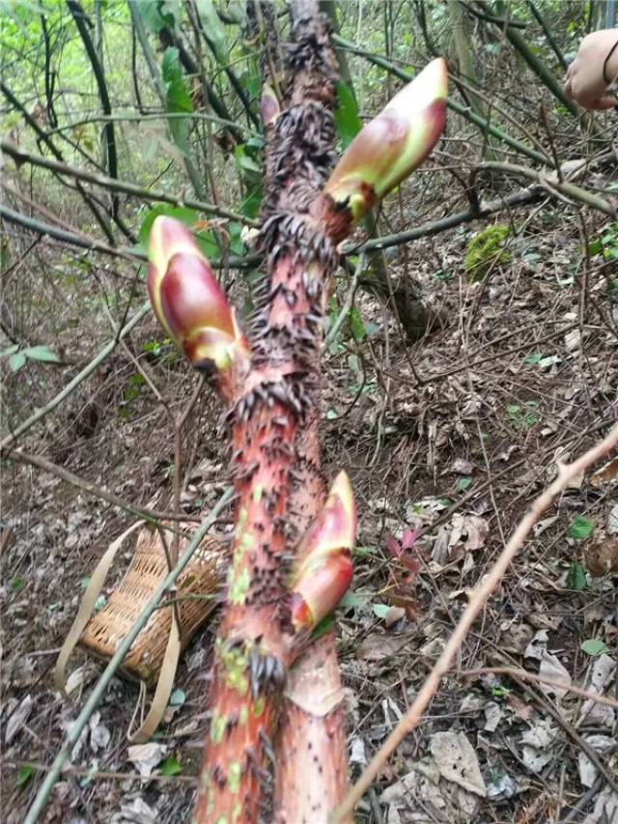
1. Find the real distance, not the image one, between the basket handle strap at (87, 608) and the thin twig at (93, 488).
[a] 82 cm
[b] 166 cm
[c] 20 cm
[d] 40 cm
[c] 20 cm
